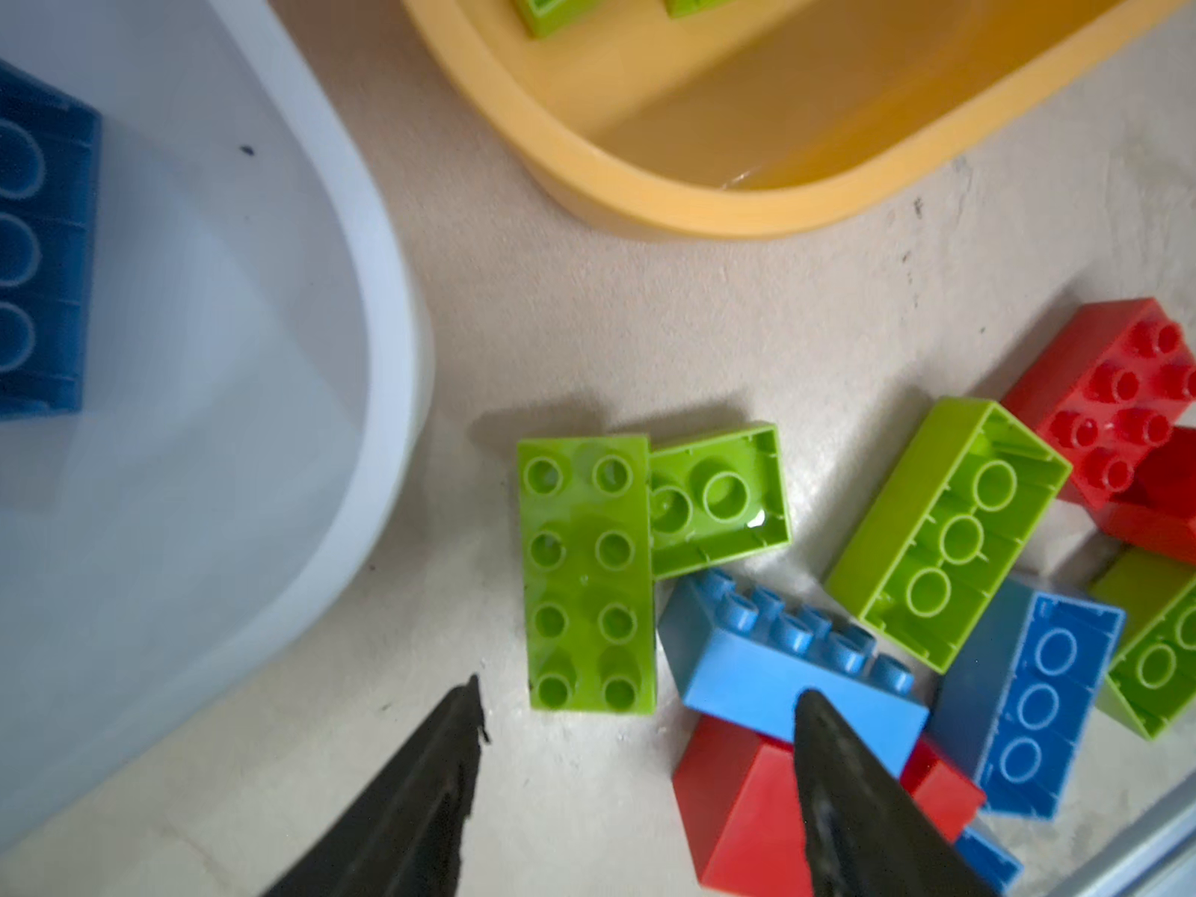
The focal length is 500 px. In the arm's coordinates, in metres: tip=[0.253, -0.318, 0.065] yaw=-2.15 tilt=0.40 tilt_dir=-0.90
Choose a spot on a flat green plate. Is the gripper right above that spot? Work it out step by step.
Flat green plate: at (586, 572)
Where the gripper would land: (619, 652)
Error right in the picture ≈ -0.007 m
Error up in the picture ≈ 0.017 m
Picture right, in the arm's axes = (cos(yaw), sin(yaw)) = (cos(-2.15), sin(-2.15)) = (-0.547, -0.837)
Picture up, in the arm's axes = (-sin(yaw), cos(yaw)) = (0.837, -0.547)
Move = error right × picture right + error up × picture up = -0.007 × (-0.547, -0.837) + 0.017 × (0.837, -0.547) = (0.018, -0.003) m
Goal = tip + move = (0.253, -0.318) + (0.018, -0.003) = (0.271, -0.321) m
Length of the move = √(0.018² + (-0.003)²) = 0.018 m
Lined up (within 0.02 m)? 0.018 < 0.02, so yes
